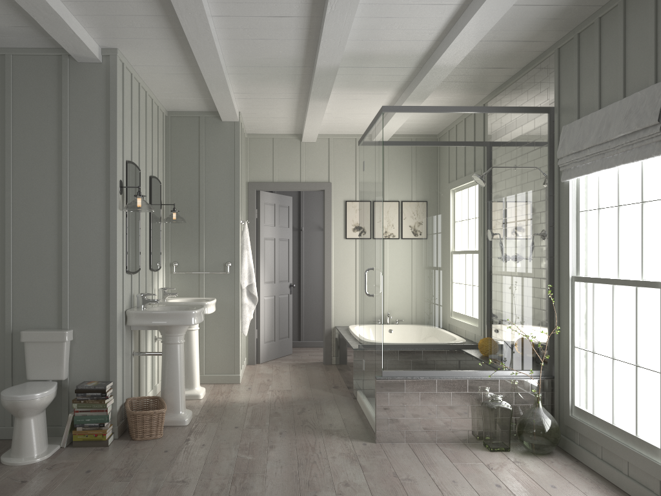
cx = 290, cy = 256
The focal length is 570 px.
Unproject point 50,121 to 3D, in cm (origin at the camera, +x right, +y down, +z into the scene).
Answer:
(-171, -97, 407)

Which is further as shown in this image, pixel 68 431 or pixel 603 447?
pixel 68 431

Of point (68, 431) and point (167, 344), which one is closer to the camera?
point (68, 431)

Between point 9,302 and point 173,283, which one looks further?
point 173,283

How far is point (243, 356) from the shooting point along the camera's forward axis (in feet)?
20.9

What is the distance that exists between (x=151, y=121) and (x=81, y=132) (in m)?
1.18

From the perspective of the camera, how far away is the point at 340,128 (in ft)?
21.6

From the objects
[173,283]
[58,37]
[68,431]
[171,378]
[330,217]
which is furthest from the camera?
[330,217]

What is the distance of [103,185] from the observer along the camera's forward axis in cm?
407

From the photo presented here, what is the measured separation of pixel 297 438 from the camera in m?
4.09

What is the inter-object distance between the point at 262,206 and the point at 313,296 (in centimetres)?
183

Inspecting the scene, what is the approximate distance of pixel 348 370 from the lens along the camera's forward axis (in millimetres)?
5604

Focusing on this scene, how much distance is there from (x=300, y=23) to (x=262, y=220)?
3520 mm

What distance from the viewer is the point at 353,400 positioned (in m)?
5.18

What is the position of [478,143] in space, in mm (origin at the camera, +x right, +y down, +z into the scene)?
(1329, -799, 4028)

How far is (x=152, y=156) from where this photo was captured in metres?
5.20

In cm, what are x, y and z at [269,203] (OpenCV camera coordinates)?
(-26, -66, 712)

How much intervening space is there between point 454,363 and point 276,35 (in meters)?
2.57

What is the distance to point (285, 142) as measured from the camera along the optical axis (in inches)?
271

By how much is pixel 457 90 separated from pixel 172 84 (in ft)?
8.28

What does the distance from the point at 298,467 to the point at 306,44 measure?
2.82 metres

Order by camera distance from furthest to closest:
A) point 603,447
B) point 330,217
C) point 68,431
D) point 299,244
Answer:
point 299,244
point 330,217
point 68,431
point 603,447

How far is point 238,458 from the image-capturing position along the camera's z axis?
3669mm
